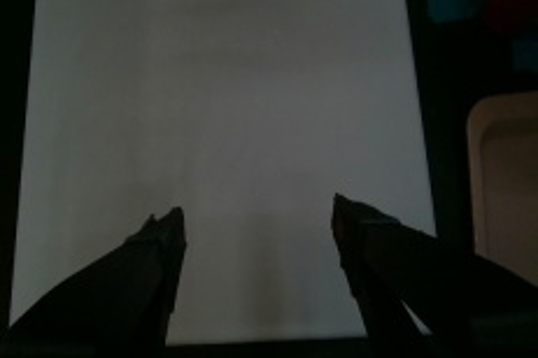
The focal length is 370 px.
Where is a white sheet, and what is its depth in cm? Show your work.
Pixel: (222, 68)
Edges: (29, 111), (418, 111)
Size in pixels = 418 - 29 = 389 px
Physical size: about 26.2 cm
Depth = focal length * physical size / size in pixels = 370 * 26.2 / 389 = 24.9 cm
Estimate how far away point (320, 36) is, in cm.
24.5
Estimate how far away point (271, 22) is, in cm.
25.0
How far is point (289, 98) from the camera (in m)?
0.238
